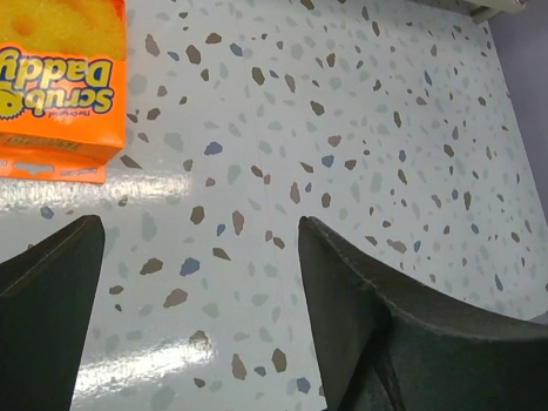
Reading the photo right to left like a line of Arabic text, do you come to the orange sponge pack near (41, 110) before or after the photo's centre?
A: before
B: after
B
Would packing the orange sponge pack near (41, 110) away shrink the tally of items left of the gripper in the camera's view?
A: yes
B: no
A
